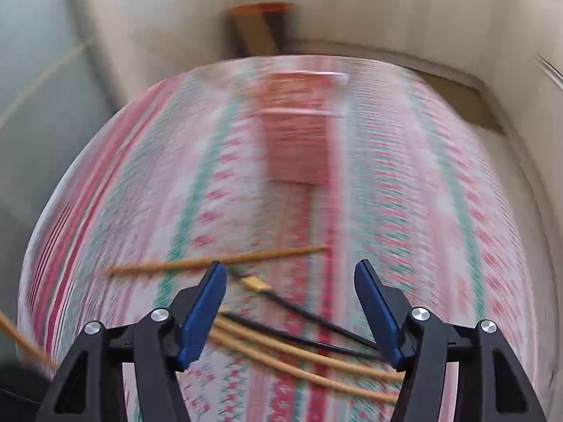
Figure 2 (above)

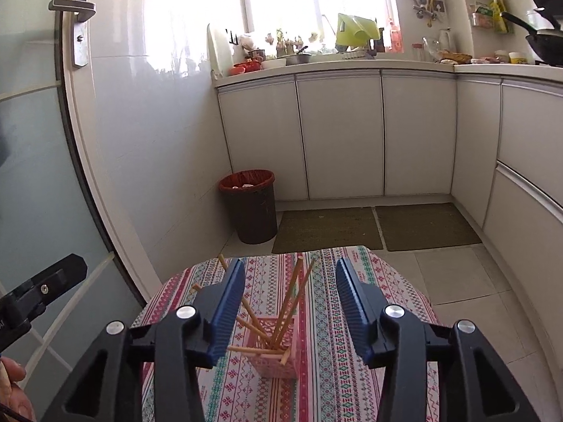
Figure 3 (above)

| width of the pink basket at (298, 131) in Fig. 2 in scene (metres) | 0.062 |
